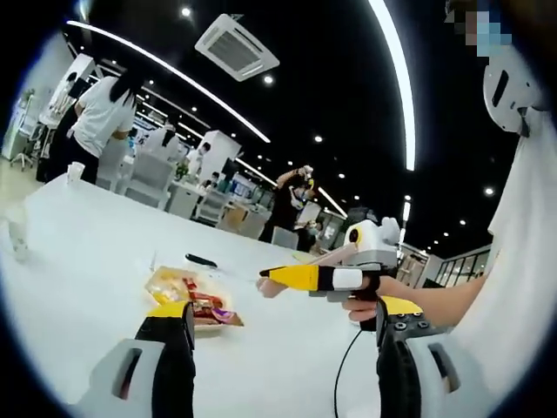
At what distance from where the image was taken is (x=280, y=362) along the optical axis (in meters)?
0.292

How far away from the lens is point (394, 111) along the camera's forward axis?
187.8cm

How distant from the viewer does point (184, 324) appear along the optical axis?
7.4cm

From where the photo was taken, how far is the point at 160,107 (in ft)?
13.998

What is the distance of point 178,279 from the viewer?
1.284 feet

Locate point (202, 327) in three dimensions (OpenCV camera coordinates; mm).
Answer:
(-146, 205, 271)

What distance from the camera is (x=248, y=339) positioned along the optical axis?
33.1 centimetres

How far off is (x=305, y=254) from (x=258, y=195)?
12.223 feet

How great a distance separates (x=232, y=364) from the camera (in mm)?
238

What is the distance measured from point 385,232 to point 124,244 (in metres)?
0.614

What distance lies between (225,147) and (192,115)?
5.041 feet

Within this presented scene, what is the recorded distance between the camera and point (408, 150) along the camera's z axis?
1.967 m

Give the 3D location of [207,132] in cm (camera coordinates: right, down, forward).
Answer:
(-237.0, -265.9, 512.2)

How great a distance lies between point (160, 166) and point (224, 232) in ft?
3.229

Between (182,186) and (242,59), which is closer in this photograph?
(242,59)

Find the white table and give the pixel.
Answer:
[78, 235]

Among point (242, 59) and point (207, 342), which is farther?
point (242, 59)

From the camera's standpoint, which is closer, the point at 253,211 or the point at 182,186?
the point at 182,186
